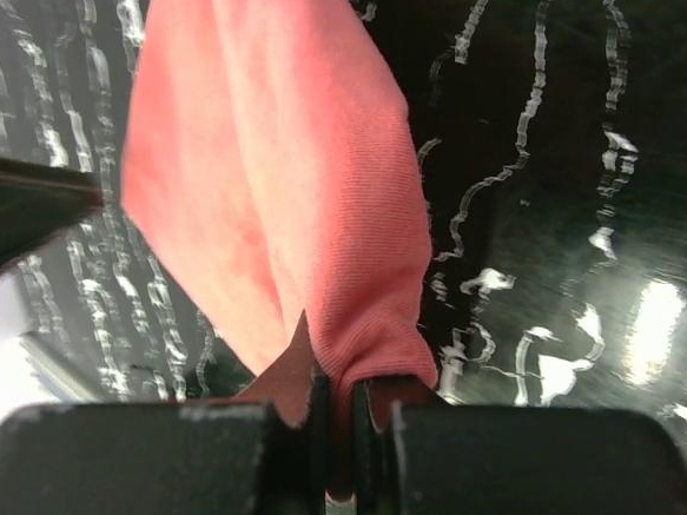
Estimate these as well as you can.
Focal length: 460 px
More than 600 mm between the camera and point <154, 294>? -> No
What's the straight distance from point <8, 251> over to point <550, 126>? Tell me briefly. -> Looks like 266 mm.
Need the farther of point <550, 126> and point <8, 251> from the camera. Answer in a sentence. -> I think point <8, 251>.
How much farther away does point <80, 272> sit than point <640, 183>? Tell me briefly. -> Estimated 323 mm.
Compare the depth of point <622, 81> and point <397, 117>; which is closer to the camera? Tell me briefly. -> Should be point <397, 117>.
